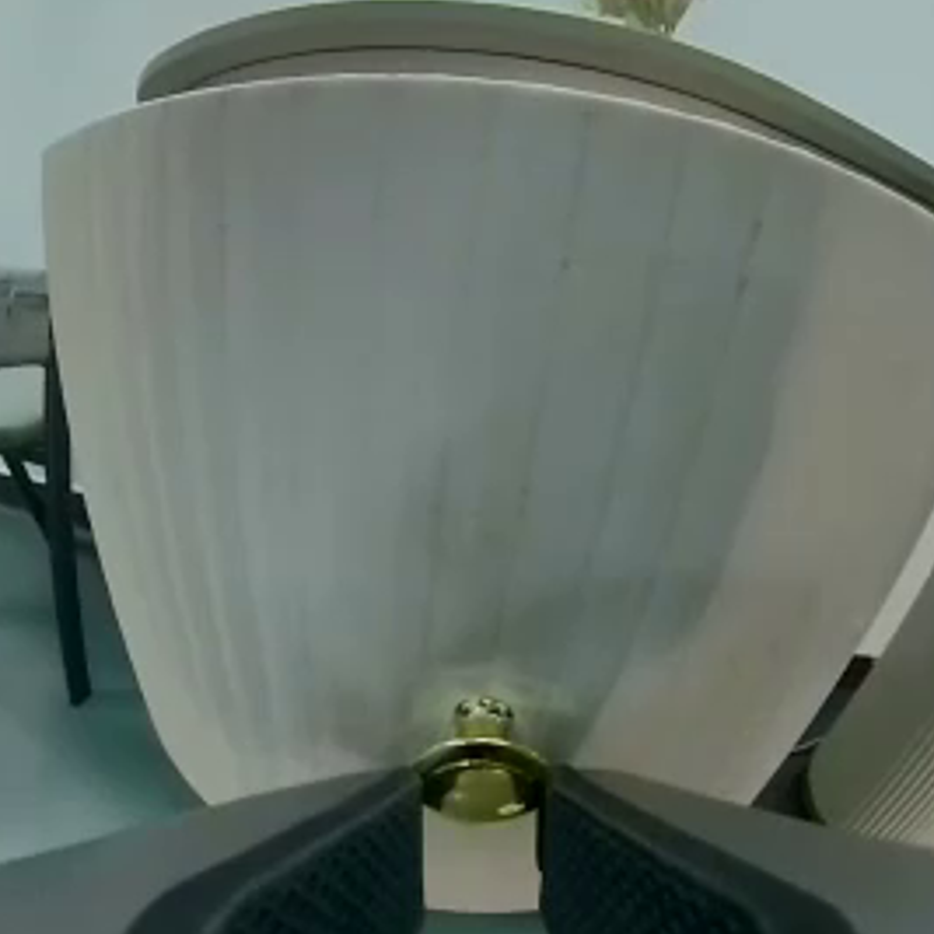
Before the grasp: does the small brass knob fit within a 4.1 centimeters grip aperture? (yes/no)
yes
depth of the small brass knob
About 9.9 centimeters.
